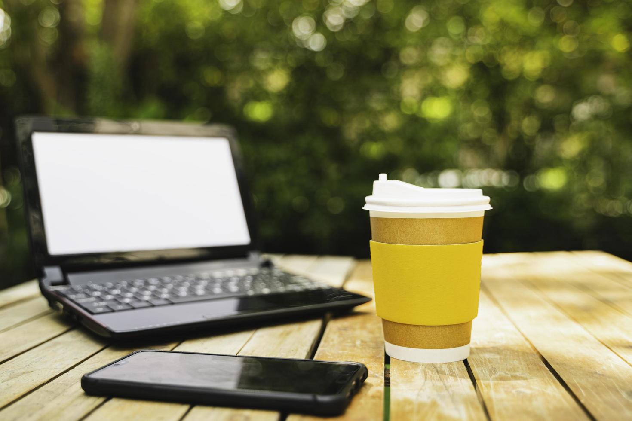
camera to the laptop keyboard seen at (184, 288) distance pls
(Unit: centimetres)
72.5cm.
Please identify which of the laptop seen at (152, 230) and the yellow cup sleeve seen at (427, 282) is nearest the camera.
The yellow cup sleeve.
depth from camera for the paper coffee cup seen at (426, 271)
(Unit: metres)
0.566m.
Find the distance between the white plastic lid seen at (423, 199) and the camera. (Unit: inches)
22.1in.
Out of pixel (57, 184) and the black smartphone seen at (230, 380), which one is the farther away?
Pixel (57, 184).
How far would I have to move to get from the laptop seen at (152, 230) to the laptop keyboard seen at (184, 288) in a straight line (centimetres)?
15.5cm.
